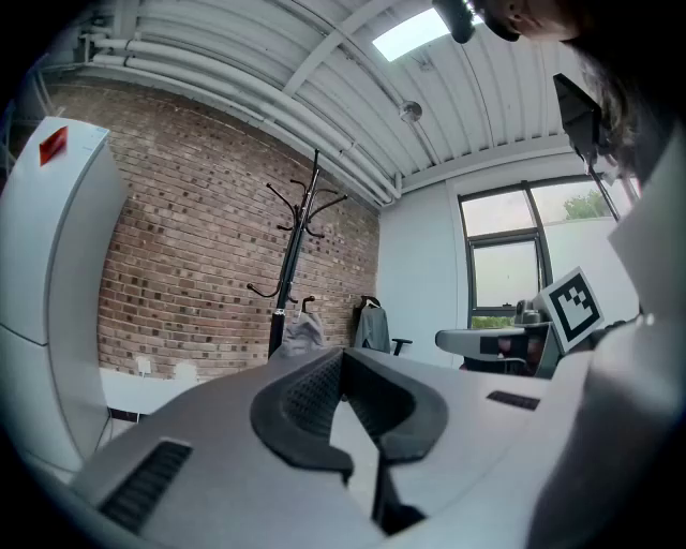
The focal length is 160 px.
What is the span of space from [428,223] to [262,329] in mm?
2189

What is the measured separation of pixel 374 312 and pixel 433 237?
117.7 cm

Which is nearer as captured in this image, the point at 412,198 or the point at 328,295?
the point at 328,295

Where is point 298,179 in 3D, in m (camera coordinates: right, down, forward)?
(-0.446, -0.937, 1.463)

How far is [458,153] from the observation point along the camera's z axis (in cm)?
155.3

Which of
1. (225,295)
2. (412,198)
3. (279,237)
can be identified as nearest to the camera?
(225,295)

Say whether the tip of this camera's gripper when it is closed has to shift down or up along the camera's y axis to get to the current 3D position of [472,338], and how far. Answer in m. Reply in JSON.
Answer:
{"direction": "down", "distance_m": 0.020}

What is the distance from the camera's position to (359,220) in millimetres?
2108

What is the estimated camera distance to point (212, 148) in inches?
34.38

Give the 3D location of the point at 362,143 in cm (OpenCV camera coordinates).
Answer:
(24.3, -158.7, 165.7)

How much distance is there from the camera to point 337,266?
1.77 metres

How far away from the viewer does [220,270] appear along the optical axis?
971 millimetres

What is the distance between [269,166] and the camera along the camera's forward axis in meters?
1.24

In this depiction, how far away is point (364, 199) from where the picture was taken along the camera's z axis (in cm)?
224.1

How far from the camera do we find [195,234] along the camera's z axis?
85.1 cm

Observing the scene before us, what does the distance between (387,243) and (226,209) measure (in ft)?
6.52

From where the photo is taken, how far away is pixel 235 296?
1.03 meters

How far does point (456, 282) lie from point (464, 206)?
118.0 centimetres

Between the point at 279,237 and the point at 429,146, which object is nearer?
the point at 279,237

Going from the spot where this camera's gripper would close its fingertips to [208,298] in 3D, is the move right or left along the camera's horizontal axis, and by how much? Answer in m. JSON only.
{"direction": "left", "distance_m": 0.917}

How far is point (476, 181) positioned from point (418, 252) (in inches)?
49.28

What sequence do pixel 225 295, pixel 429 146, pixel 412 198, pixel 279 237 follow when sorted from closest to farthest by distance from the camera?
pixel 225 295 < pixel 279 237 < pixel 429 146 < pixel 412 198

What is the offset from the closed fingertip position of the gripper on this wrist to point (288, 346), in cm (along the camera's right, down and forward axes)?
(-18.8, 19.4, 38.6)

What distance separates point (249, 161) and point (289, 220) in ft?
2.10

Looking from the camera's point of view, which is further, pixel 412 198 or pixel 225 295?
pixel 412 198

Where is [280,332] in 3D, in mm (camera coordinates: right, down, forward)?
(-242, 233, 581)

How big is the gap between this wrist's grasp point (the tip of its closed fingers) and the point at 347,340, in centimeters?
185.1
